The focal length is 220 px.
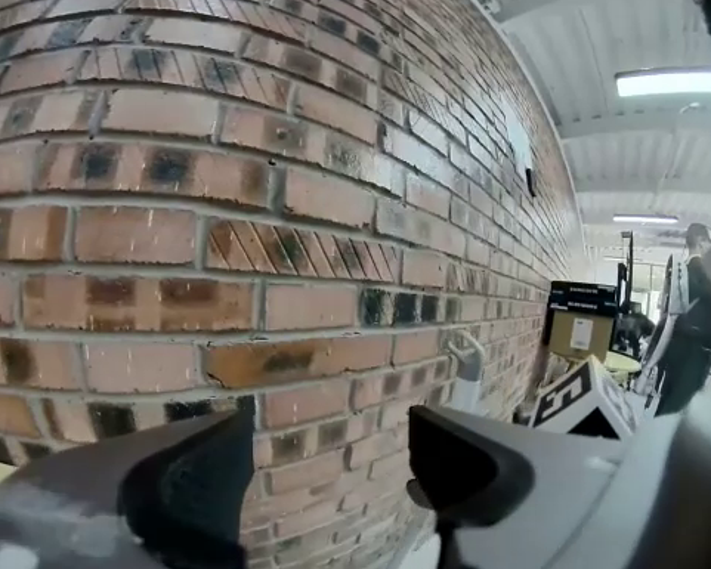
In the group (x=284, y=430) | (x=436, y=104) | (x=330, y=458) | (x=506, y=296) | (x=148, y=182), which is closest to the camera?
(x=148, y=182)

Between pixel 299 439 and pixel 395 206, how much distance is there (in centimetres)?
33.3

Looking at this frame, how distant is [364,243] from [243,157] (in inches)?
6.49

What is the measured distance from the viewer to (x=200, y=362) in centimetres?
17.1

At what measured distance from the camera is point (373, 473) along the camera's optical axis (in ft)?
1.06

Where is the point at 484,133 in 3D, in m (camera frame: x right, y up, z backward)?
(0.331, 0.382, -0.479)

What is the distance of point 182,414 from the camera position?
0.16 m

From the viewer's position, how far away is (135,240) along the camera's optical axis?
0.14 metres

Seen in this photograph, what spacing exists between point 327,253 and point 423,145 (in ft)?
0.85

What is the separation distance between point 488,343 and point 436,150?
469mm

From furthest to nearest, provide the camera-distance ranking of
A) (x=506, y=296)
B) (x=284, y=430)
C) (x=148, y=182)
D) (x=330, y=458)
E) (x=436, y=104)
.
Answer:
(x=506, y=296) > (x=436, y=104) > (x=330, y=458) > (x=284, y=430) > (x=148, y=182)

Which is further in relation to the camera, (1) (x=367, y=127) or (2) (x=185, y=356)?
(1) (x=367, y=127)

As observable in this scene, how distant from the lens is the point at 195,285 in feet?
0.55

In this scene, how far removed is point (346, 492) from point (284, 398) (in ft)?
0.81

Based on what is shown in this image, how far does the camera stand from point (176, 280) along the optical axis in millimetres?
158

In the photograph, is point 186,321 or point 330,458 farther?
point 330,458

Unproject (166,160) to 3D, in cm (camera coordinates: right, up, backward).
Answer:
(-16.3, 11.4, -14.4)

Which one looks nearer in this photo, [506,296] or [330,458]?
[330,458]

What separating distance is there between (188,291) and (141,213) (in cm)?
8.1

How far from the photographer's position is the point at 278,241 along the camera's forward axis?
0.21 meters

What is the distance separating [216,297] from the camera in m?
0.18

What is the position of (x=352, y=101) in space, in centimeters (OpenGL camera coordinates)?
(0.2, 24.3, -25.3)

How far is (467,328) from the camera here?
1.480 feet
